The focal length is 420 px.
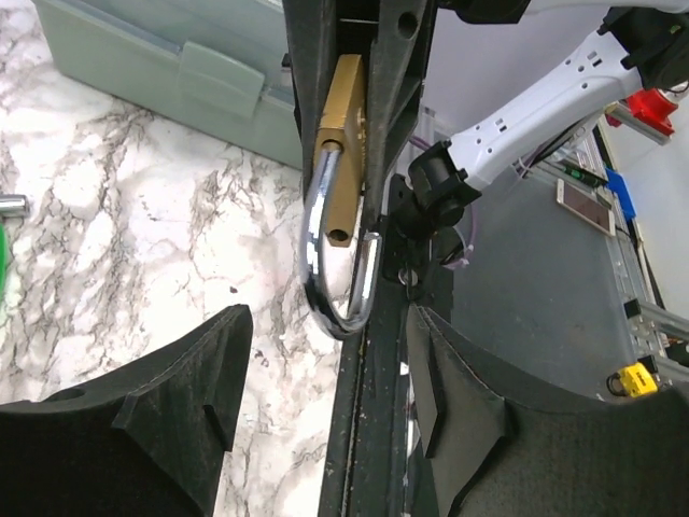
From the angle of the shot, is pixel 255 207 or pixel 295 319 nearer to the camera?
pixel 295 319

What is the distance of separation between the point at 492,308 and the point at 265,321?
350 mm

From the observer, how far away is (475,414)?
72 millimetres

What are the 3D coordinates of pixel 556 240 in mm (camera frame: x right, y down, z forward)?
(393, -44, 793)

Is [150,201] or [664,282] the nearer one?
[150,201]

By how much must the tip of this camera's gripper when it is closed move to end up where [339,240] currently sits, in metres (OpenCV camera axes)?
(0.003, -0.030, 0.049)

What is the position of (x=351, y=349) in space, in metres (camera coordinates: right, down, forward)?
(0.004, 0.102, 0.505)

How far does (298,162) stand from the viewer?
0.587 meters

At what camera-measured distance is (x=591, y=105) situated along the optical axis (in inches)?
17.09

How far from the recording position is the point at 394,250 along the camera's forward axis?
1.968 ft

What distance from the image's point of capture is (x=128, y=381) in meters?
0.080

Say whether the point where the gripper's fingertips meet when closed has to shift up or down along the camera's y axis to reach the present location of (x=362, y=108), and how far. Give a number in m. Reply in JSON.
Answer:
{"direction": "up", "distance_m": 0.084}

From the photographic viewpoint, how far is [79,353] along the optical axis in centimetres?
38.5

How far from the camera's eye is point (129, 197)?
18.88 inches

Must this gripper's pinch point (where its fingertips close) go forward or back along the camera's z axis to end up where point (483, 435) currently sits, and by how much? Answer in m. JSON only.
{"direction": "back", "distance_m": 0.082}

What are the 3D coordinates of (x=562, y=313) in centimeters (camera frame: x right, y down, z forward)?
(35.6, 8.3, 69.7)

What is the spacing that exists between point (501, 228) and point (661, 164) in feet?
8.110

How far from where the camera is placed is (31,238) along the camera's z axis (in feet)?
1.363

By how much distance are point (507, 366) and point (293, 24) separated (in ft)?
0.513

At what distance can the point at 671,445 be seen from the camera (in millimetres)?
33

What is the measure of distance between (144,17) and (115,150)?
0.151 meters

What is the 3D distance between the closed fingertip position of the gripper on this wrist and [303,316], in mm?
356

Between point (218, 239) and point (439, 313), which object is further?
point (439, 313)

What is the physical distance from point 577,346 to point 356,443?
1.398ft

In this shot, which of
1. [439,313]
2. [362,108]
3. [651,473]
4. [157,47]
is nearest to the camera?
[651,473]

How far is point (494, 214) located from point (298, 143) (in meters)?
0.388

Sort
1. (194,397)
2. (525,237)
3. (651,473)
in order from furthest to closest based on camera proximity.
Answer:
(525,237) → (194,397) → (651,473)
